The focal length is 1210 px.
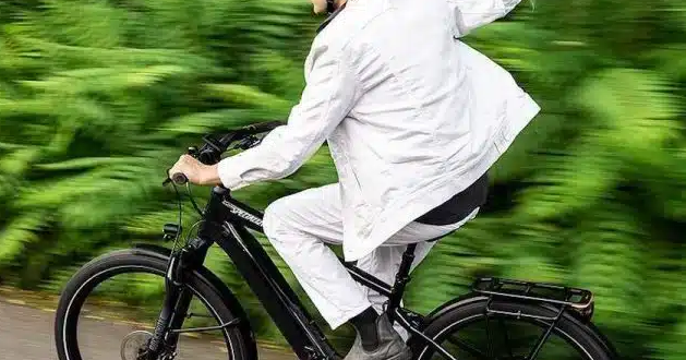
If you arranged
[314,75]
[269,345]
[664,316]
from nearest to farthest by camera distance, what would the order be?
[314,75] < [664,316] < [269,345]

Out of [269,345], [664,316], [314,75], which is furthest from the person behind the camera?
[269,345]

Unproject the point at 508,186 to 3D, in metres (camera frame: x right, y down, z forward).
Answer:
(0.68, 0.02, 4.89)

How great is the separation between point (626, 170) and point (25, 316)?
9.88ft

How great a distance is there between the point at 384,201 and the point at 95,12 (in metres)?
2.42

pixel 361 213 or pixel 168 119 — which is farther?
pixel 168 119

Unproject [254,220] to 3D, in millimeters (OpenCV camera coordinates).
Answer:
(-307, 143, 4228)

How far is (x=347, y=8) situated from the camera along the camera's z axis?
12.4 ft

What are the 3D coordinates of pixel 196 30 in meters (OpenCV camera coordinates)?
(-0.65, -0.67, 5.47)

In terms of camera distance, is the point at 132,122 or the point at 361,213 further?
the point at 132,122

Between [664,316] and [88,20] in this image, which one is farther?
[88,20]

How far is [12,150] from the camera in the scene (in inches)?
237

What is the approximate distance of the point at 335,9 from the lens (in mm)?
3904

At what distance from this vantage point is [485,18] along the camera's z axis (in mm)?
4102

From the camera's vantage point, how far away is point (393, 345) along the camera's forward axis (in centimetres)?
405

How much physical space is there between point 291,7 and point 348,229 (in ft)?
5.24

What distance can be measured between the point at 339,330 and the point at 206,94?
120 cm

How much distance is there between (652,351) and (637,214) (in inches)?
21.1

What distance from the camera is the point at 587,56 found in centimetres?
464

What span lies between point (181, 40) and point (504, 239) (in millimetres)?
1753

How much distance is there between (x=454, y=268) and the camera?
481 centimetres

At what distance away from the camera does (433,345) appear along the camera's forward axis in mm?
4067

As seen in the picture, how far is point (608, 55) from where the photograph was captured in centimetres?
466
